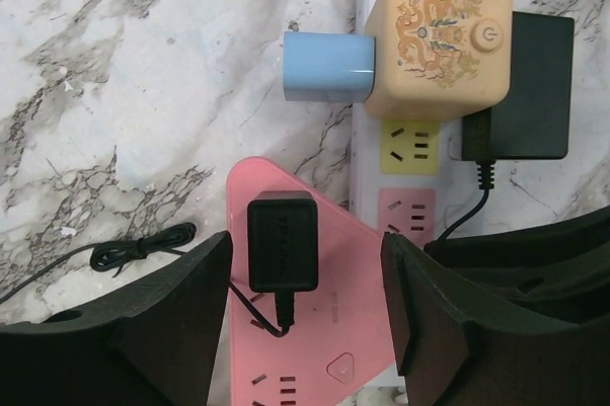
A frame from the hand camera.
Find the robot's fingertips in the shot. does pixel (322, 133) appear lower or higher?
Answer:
higher
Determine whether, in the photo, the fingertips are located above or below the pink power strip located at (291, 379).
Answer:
above
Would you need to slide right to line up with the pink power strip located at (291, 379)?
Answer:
no
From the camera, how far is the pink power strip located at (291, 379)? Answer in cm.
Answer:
around 19.8 centimetres
